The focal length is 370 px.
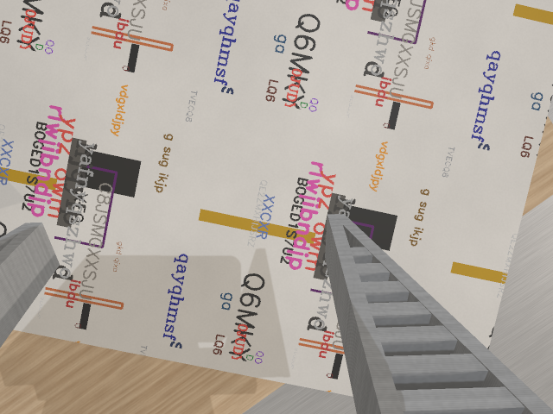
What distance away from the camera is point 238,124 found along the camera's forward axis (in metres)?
0.165

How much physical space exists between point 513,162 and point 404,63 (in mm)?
67

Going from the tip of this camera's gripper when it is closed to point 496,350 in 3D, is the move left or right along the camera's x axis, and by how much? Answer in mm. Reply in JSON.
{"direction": "right", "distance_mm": 126}

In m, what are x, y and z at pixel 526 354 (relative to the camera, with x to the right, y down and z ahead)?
(0.118, 0.070, 0.175)

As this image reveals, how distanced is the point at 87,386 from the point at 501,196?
8.27 inches

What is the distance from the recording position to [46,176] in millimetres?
165

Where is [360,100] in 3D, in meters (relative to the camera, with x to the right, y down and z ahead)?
(0.038, -0.048, 0.166)

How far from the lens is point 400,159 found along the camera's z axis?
0.167 meters

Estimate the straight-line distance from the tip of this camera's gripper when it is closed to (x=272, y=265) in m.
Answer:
0.082

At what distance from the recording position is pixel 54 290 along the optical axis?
0.552 ft

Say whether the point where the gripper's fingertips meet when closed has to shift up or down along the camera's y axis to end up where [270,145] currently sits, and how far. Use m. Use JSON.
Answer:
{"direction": "up", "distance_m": 0.036}

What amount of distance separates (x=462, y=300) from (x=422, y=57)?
113mm

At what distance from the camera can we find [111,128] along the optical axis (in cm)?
16.4

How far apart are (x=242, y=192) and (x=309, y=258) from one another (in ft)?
0.141

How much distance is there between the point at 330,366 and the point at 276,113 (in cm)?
12.0

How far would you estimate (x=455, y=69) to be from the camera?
0.165m

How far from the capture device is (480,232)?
0.558 feet

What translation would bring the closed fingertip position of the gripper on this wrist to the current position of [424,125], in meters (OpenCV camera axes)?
(0.089, -0.045, 0.074)

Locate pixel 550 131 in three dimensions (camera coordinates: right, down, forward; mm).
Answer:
(125, -34, 168)

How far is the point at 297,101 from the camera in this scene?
16.5cm

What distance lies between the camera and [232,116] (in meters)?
0.165

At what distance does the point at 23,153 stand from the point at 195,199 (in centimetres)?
7.9
